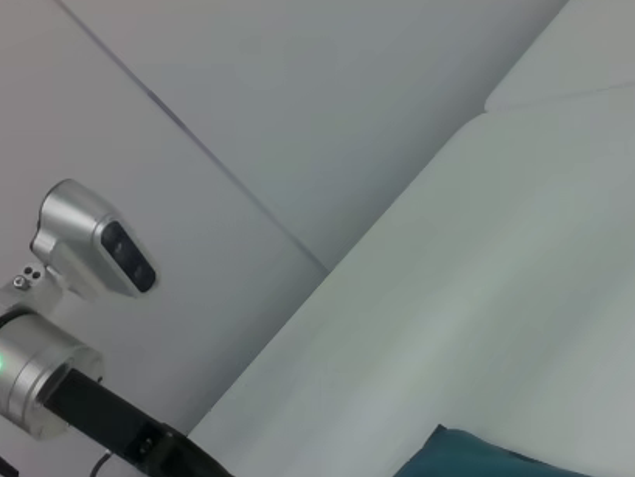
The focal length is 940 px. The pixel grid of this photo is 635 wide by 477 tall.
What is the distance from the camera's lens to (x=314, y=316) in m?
0.852

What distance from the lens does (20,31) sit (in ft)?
2.728

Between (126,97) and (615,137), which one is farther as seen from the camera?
(126,97)

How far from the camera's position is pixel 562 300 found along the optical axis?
55.8 cm

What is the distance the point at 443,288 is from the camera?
2.286 feet

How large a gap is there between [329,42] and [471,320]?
40.3cm

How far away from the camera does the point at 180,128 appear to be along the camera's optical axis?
2.924 ft

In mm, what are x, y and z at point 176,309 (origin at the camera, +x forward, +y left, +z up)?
(902, 134, -68)

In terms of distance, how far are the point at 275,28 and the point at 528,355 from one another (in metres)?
0.485

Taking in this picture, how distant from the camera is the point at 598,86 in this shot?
76.0cm

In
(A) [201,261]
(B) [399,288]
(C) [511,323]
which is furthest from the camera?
(A) [201,261]

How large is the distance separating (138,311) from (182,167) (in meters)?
0.141

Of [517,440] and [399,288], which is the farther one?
[399,288]

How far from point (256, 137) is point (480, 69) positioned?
25.3 centimetres

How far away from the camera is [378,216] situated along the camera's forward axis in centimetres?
97.4

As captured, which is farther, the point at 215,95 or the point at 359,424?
the point at 215,95

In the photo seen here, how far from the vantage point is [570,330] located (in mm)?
528

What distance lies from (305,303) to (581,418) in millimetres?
457

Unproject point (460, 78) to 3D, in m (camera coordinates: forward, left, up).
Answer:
(0.983, -0.149, 0.166)

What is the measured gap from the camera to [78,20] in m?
0.849

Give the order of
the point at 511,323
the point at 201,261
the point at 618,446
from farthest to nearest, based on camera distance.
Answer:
the point at 201,261 → the point at 511,323 → the point at 618,446

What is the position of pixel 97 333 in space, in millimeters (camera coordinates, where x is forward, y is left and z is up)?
(873, 201, -87)

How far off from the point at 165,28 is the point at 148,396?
0.340 metres
